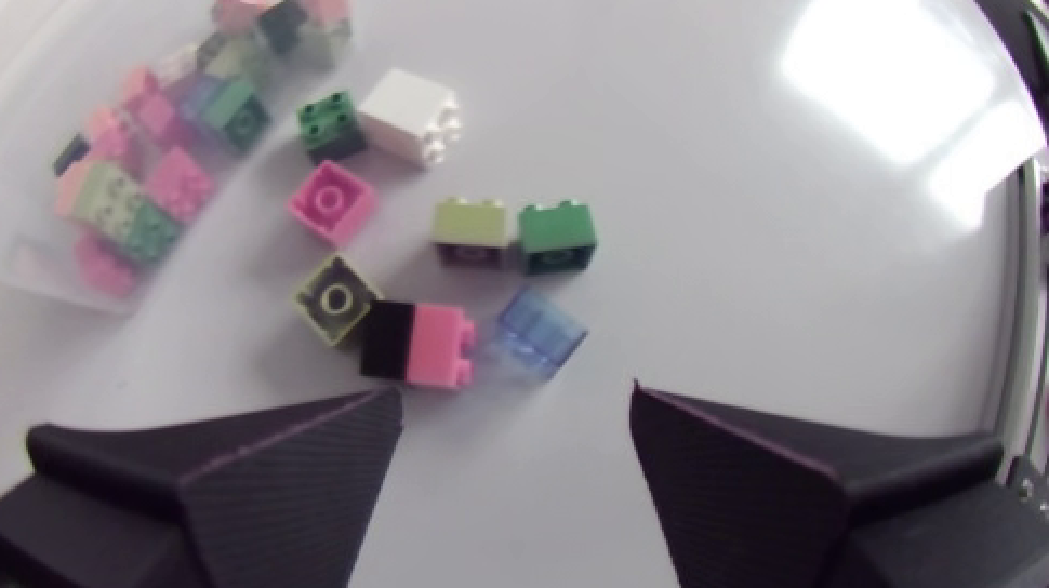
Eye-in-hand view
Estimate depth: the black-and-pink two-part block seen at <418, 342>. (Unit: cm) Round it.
The camera is 19 cm from the black-and-pink two-part block seen at <418, 342>.

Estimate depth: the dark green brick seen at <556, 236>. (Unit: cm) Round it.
The camera is 20 cm from the dark green brick seen at <556, 236>.

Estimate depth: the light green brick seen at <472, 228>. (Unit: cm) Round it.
The camera is 20 cm from the light green brick seen at <472, 228>.

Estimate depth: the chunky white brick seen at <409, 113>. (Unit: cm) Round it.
The camera is 23 cm from the chunky white brick seen at <409, 113>.

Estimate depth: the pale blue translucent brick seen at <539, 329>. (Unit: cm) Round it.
The camera is 19 cm from the pale blue translucent brick seen at <539, 329>.

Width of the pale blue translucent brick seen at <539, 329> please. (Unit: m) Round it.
Roughly 0.03 m.

